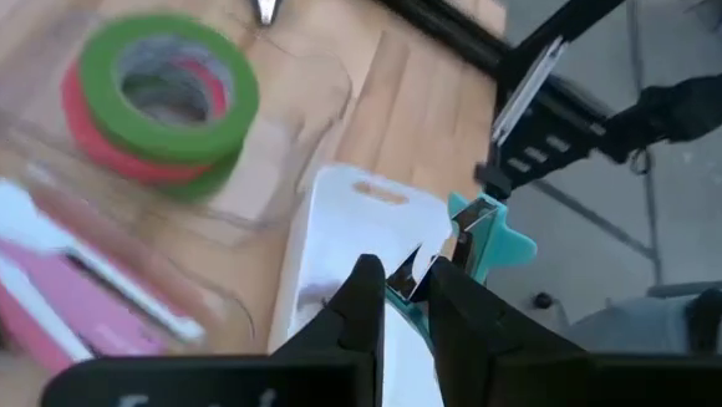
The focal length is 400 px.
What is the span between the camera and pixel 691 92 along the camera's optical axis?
546mm

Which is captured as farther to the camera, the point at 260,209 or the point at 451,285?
the point at 260,209

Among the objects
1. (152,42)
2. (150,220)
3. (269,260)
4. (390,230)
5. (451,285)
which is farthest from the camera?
(390,230)

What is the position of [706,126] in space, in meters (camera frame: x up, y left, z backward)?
(0.110, -0.491, -0.556)

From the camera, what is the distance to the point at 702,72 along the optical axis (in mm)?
3445

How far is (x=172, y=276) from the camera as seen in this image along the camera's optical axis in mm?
328

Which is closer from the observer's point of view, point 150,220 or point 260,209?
point 150,220

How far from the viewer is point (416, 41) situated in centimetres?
56.0

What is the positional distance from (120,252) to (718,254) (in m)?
3.374

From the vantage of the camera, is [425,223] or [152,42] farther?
[425,223]

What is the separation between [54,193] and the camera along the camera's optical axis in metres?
0.311

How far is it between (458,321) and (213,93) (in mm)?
318

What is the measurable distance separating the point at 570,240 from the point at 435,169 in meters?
1.700

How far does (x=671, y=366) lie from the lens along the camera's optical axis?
33 mm

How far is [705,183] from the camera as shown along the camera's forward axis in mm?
2787

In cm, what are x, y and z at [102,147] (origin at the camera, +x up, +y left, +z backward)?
(4.0, 18.3, -28.8)

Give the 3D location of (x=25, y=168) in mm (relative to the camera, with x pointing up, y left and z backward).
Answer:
(26, 254, -308)

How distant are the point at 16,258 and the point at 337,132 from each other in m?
0.295

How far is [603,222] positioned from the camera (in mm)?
2085

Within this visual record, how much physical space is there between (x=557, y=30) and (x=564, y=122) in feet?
0.538

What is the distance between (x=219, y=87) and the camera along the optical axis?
33.3cm

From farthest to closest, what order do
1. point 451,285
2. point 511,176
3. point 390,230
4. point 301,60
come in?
point 511,176 → point 301,60 → point 390,230 → point 451,285

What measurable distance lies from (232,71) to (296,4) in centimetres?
21.1
